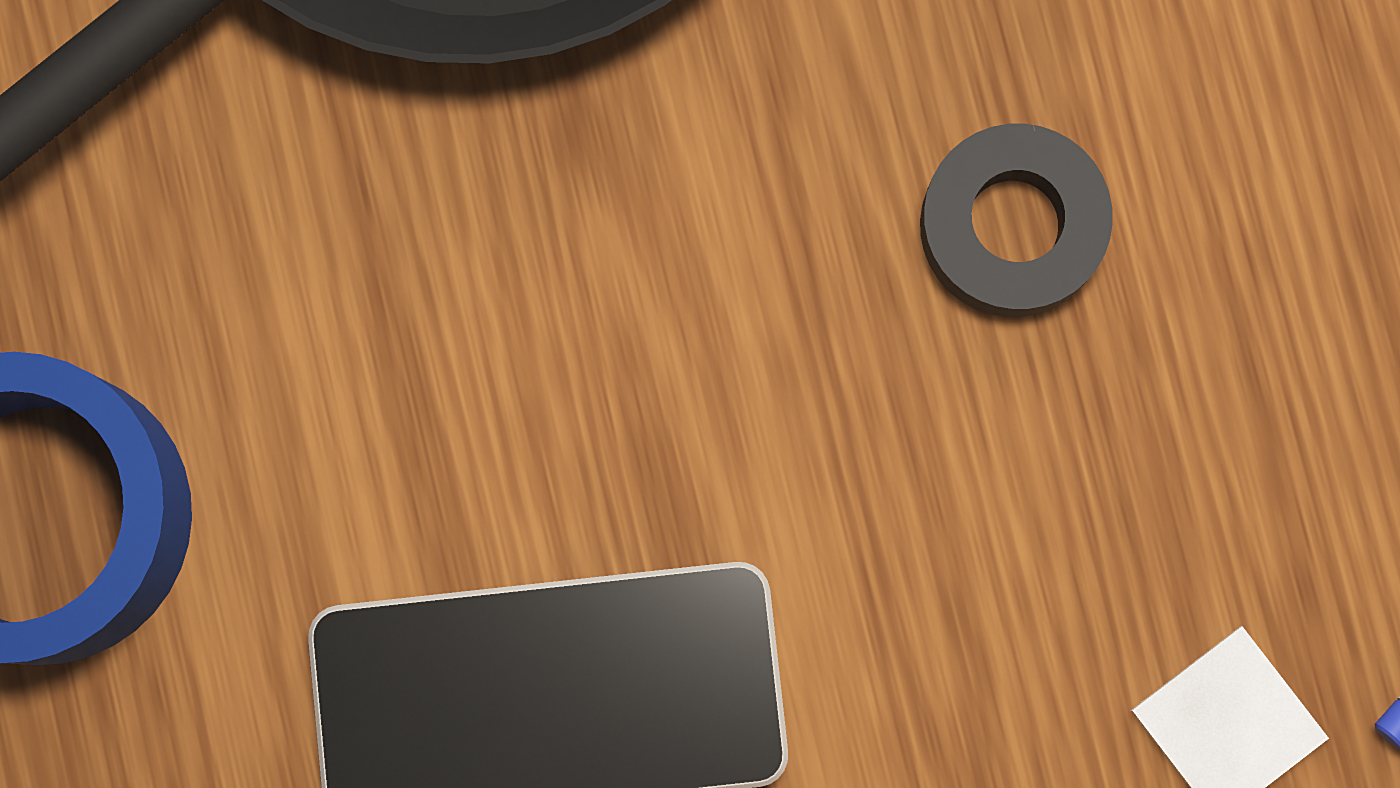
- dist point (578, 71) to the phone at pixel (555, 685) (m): 0.215
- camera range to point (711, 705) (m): 0.903
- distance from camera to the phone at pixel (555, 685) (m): 0.904
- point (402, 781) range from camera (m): 0.901
